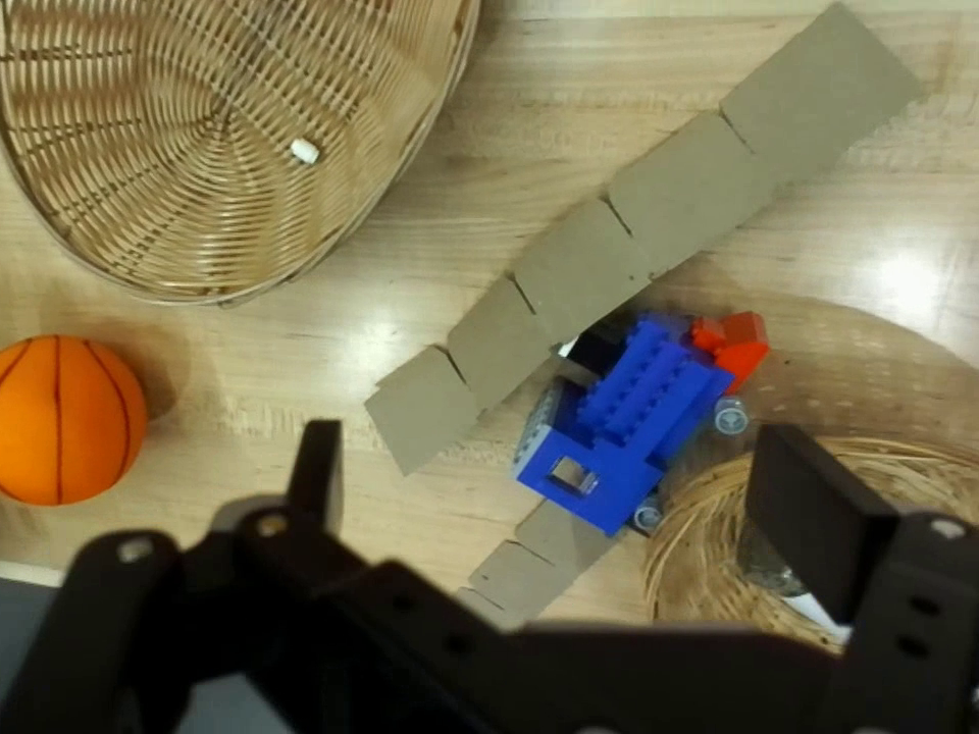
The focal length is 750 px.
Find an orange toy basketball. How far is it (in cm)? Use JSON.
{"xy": [53, 421], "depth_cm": 35.4}
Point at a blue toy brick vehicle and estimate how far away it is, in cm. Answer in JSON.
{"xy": [623, 428], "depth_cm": 31.0}
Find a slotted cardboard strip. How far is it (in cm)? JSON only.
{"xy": [582, 266], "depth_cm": 30.8}
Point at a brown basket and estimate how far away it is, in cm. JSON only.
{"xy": [694, 500], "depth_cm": 28.4}
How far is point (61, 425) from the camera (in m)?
0.35
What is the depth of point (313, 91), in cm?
31.4
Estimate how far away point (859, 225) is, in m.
0.29
